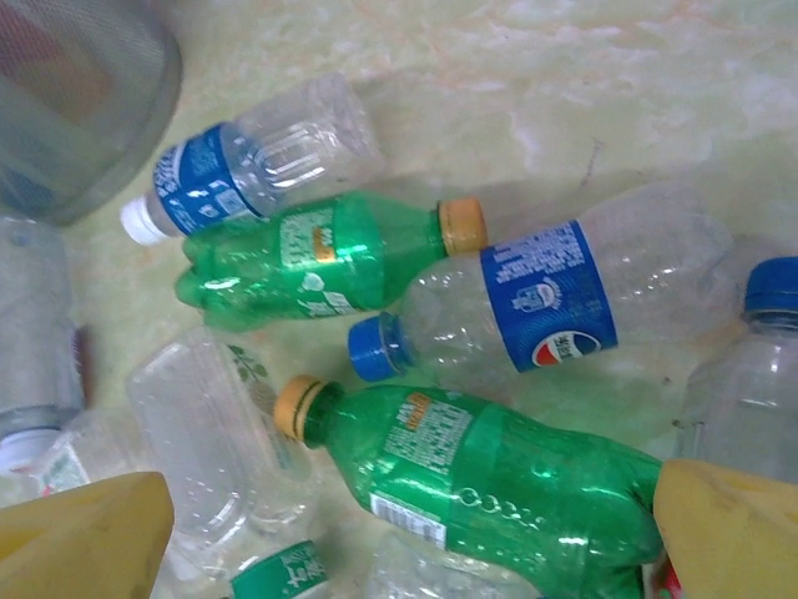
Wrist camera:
Which side of the blue cap at 771,292, left or right from the camera's view, can a gripper come in from sideways with no risk of bumping the yellow-capped green bottle at 511,492? Answer: Right
After swapping the blue cap at 771,292 with the yellow-capped green bottle at 511,492, is the yellow-capped green bottle at 511,492 on the right or left side of the blue cap at 771,292, as seen by the camera? Answer: Right
For a loop over y counting down from height-1 in top-left-origin pixel coordinates, which is reached first, the blue cap at 771,292 or the yellow-capped green bottle at 511,492? Answer: The yellow-capped green bottle
